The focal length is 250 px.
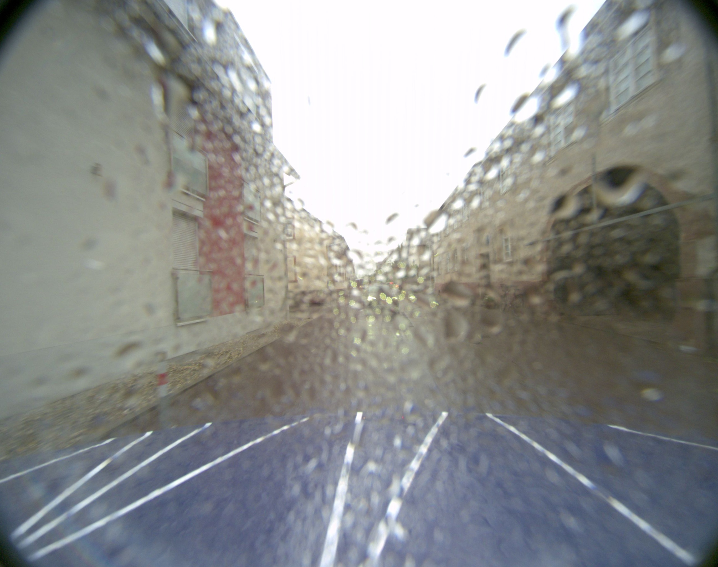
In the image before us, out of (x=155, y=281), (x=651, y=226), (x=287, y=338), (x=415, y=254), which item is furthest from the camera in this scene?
(x=415, y=254)

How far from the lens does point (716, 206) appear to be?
401cm

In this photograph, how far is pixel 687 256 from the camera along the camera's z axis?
4.41 metres

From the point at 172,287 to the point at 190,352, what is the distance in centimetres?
151

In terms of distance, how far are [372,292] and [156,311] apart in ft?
40.5

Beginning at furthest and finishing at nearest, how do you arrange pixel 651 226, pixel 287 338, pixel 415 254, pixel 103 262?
pixel 415 254, pixel 651 226, pixel 287 338, pixel 103 262

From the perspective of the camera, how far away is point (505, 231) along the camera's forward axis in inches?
431

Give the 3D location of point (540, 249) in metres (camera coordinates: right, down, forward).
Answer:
(6.01, -1.25, 8.41)

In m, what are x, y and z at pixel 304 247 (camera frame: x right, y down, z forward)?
(-4.31, -2.94, 19.23)

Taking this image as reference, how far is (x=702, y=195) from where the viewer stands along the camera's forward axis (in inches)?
165

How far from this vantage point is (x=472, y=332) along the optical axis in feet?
24.5

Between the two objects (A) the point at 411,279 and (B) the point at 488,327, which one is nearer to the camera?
(B) the point at 488,327

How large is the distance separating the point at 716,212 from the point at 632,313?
17.0 ft

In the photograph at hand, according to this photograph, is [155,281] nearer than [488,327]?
Yes

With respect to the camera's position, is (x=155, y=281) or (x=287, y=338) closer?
(x=155, y=281)

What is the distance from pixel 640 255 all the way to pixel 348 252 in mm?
21217

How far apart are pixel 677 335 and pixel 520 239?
5.61 meters

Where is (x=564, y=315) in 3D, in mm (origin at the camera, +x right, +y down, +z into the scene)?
(6521, 920, 8073)

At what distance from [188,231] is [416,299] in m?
18.0

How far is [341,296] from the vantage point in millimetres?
23033

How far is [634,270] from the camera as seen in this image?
8225 millimetres

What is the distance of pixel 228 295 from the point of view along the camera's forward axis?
22.7 ft

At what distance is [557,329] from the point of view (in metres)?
7.22
